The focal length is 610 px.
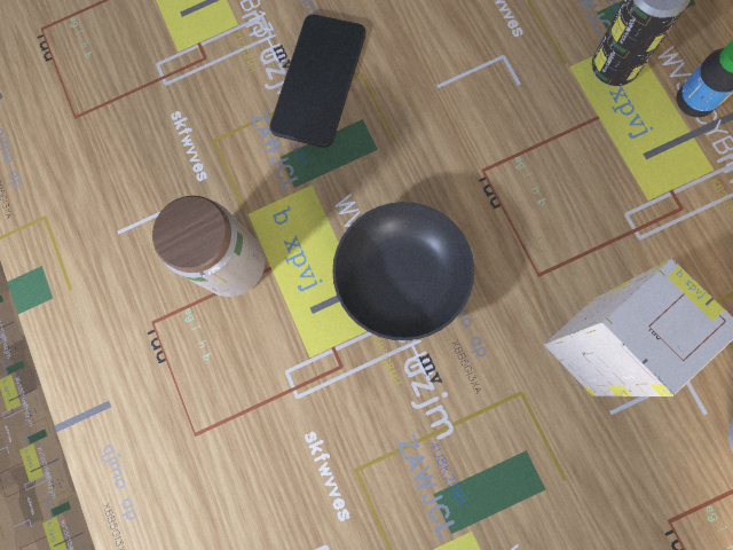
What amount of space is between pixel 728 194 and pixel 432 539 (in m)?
0.47

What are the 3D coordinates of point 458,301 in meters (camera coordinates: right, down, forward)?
(0.093, 0.027, 0.613)

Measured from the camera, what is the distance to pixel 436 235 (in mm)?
641

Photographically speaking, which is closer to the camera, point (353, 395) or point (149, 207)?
point (353, 395)

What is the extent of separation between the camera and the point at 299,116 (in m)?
0.69

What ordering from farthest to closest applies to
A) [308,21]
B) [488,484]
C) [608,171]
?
[308,21] → [608,171] → [488,484]

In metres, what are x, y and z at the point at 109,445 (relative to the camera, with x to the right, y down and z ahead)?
(-0.271, 0.179, 0.639)

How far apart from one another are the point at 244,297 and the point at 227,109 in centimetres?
22.3

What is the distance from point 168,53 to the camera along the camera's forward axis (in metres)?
0.72

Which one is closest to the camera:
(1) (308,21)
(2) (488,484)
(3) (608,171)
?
(2) (488,484)

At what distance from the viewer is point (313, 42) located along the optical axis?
2.310 feet

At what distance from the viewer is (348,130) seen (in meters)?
0.69

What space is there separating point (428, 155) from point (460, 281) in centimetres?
15.2

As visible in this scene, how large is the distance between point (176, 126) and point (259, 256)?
199mm

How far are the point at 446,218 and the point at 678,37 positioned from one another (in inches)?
13.71

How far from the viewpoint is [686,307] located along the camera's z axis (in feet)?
1.43

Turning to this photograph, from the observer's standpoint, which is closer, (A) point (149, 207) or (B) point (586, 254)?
(B) point (586, 254)

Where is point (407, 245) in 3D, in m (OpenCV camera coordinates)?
(0.044, -0.032, 0.653)

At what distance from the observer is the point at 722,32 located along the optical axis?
680mm

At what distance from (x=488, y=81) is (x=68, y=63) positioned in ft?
1.65

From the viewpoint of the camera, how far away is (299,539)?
0.61 metres

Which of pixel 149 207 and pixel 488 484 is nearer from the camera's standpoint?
pixel 488 484

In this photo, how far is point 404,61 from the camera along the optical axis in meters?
0.70
